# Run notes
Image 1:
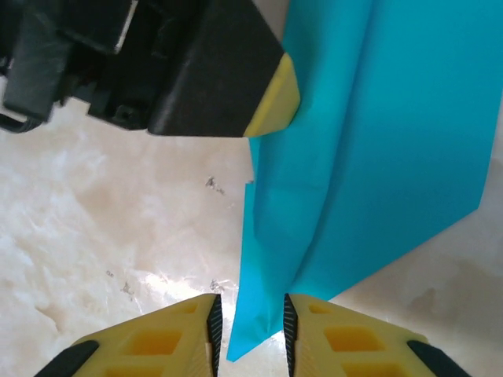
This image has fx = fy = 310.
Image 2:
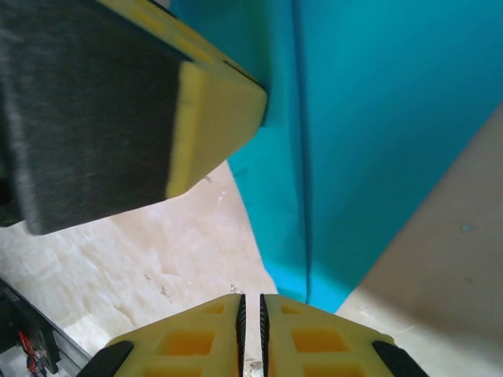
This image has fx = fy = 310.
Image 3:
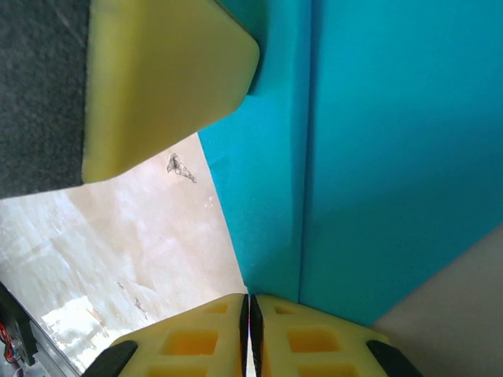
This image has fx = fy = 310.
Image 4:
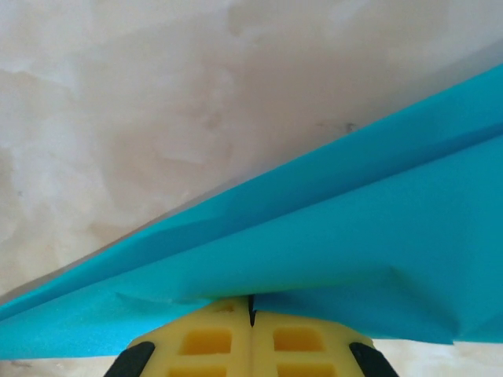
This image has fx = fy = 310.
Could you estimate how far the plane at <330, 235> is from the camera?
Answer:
2.8 inches
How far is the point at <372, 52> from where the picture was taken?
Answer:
2.6 inches
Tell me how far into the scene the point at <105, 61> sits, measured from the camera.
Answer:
3.0 inches
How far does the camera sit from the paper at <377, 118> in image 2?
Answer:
3.2 inches
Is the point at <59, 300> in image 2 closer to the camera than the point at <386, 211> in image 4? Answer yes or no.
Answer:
no
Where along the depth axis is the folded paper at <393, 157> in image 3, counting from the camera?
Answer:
2.2 inches
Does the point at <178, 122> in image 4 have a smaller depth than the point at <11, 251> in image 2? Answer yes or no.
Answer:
yes
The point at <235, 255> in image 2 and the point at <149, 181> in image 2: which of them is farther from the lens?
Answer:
the point at <235, 255> in image 2
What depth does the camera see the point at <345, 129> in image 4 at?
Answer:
2.8 inches
